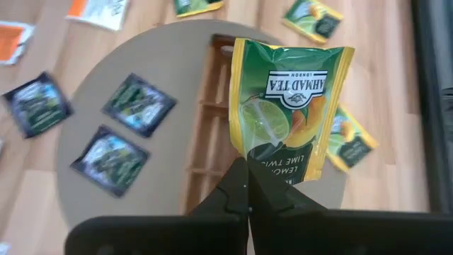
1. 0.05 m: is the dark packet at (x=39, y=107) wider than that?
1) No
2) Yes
2) Yes
